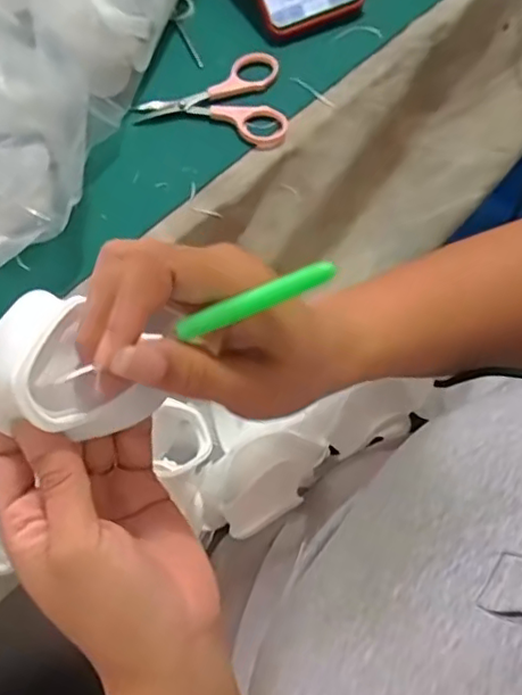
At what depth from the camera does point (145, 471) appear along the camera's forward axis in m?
0.289

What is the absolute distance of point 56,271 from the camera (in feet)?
1.392

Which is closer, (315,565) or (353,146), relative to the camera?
(315,565)

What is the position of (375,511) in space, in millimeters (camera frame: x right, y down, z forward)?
(52, 75, 300)

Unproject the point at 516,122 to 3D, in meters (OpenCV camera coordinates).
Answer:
(0.223, -0.198, 0.595)

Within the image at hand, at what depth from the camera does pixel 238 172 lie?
0.449 meters

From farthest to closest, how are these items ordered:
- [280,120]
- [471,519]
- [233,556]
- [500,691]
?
[280,120]
[233,556]
[471,519]
[500,691]

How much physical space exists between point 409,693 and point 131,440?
0.145 m

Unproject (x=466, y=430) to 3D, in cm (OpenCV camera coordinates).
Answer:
(9.2, 3.8, 30.2)

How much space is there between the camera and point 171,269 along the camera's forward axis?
22.6cm

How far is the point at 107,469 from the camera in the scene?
0.284m

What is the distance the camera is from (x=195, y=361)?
241mm

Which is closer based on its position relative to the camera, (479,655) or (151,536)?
(479,655)

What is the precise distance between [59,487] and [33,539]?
2.7 cm

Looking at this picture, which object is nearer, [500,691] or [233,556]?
[500,691]

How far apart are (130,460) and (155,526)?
3.1 cm

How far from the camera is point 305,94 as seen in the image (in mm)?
480

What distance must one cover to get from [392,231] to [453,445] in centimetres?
30.7

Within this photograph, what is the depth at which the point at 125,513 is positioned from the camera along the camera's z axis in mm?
281

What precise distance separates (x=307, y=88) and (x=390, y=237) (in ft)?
0.489

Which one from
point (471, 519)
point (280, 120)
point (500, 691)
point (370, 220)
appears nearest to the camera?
point (500, 691)

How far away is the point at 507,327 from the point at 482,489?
0.480ft

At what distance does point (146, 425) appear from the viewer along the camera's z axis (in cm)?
28.5
